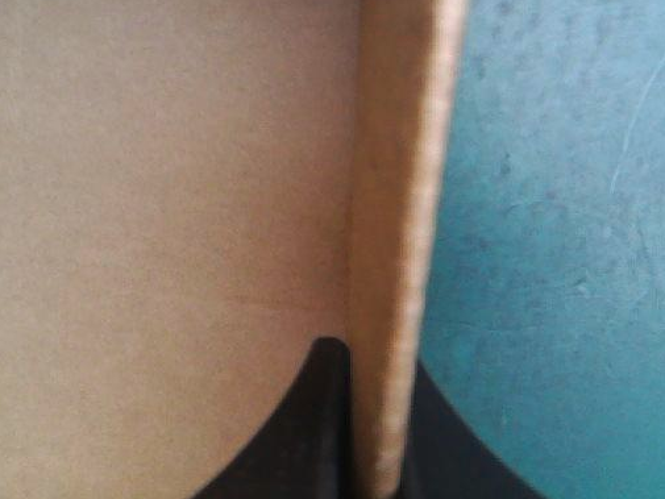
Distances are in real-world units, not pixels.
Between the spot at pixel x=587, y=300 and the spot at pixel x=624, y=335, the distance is 0.5in.
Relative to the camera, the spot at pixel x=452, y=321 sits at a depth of 6.8in.
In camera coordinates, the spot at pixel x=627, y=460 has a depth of 7.0in.
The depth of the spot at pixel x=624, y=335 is 6.7in.
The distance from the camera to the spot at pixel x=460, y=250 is 6.6in.
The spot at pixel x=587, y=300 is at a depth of 6.6in.
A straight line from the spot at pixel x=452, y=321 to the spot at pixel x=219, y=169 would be 2.9in long.
